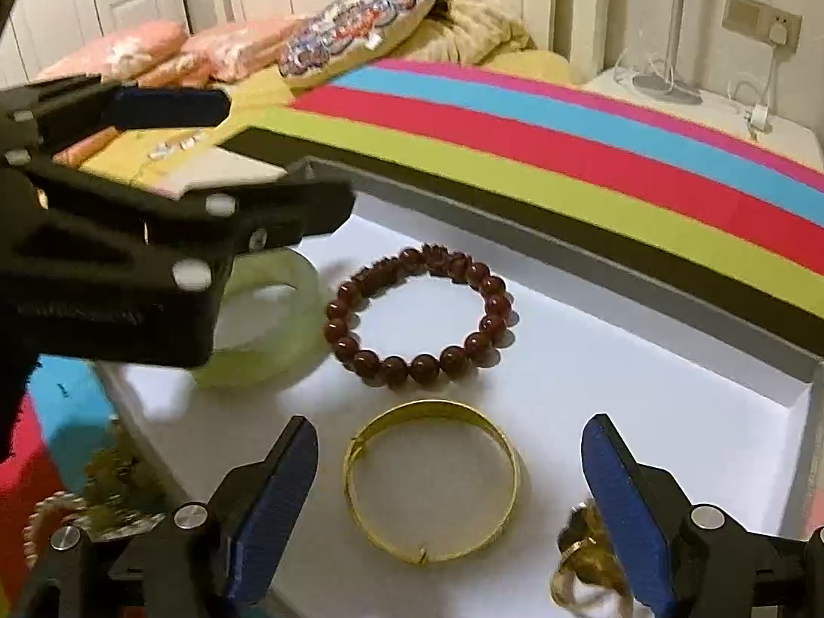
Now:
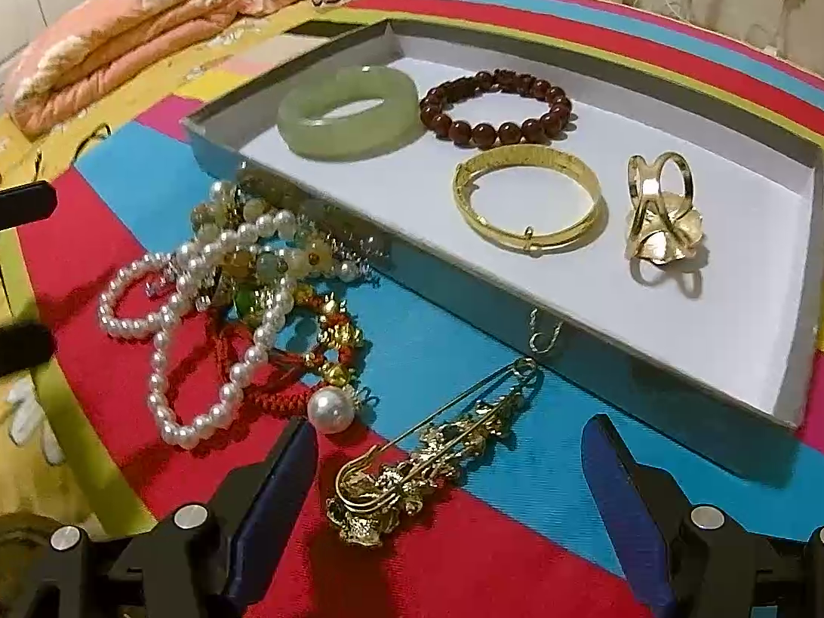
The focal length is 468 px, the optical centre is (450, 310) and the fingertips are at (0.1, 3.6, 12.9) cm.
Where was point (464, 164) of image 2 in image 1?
[358, 437]
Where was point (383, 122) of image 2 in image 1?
[278, 351]
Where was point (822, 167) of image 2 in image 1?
[820, 382]
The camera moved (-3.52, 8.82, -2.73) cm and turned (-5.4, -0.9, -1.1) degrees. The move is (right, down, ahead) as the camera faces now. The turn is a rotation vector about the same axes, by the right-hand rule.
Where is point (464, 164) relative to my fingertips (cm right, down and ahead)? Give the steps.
Match in image 1: (358, 437)
Lens distortion: small
With the camera's turn undone = (358, 437) rotated by (5.4, 0.9, 1.1) degrees = (365, 389)
Parallax in y = 389 − 164 = 225 px
Pixels from centre = 389 − 310 = 79 px
Depth = (focal length × move down − pixels from centre × move ahead) ÷ parallax = (468 × 8.82 − 79 × (-2.73)) ÷ 225 = (4127.76 − (-215.67)) ÷ 225 = 4343.43 ÷ 225 = 19.3 cm
Right of the camera ≈ 0.6 cm
Down from the camera ≈ -6.2 cm
From the fingertips = (right, down, depth) − fingertips = (0.6, -6.2, 19.3) − (0.1, 3.6, 12.9) = (0.5, -9.8, 6.4) cm
Between the fingers? no
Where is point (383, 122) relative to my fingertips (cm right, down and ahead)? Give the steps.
Match in image 1: (278, 351)
Lens distortion: too large to triangulate
Depth by eye ≈ 21.0 cm
Right of the camera ≈ -3.2 cm
Down from the camera ≈ -9.0 cm
From the fingertips = (right, down, depth) − fingertips = (-3.2, -9.0, 21.0) − (0.1, 3.6, 12.9) = (-3.3, -12.6, 8.1) cm
Between the fingers? no
